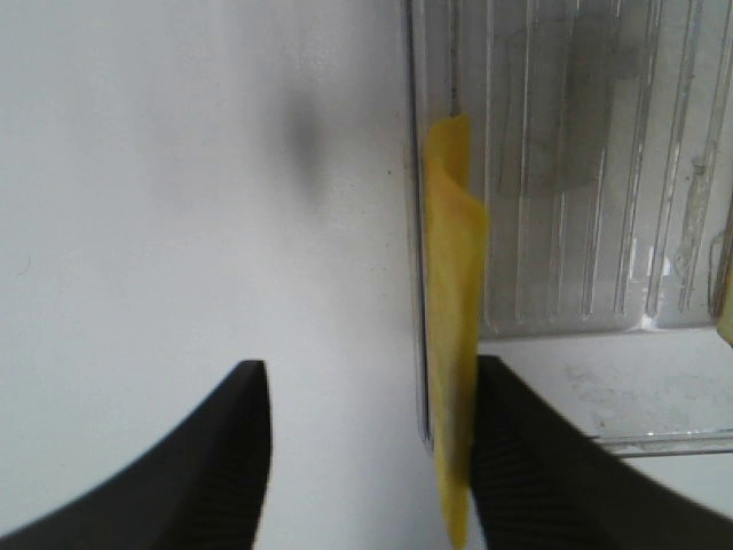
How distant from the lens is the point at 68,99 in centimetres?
17.2

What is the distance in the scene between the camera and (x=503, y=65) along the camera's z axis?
166 mm

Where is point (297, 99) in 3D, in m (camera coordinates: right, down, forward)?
(-0.020, -0.046, 0.171)

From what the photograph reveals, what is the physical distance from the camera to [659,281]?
19.4 centimetres

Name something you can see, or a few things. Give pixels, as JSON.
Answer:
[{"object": "cheese", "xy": [457, 288]}]

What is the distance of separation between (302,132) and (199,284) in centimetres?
6.6

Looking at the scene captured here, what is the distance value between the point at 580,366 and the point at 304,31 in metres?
0.14

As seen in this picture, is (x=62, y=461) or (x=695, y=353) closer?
(x=695, y=353)

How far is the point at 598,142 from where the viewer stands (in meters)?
0.17

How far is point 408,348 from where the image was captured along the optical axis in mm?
208

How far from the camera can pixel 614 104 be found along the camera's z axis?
0.560ft

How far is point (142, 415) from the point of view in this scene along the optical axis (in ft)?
0.73

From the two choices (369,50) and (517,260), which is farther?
(517,260)

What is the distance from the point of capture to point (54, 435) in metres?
0.23

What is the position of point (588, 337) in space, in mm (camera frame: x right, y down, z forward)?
(80, 31, 204)

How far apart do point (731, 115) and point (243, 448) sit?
0.17 meters

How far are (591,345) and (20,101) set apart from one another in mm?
205

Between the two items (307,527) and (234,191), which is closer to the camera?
(234,191)
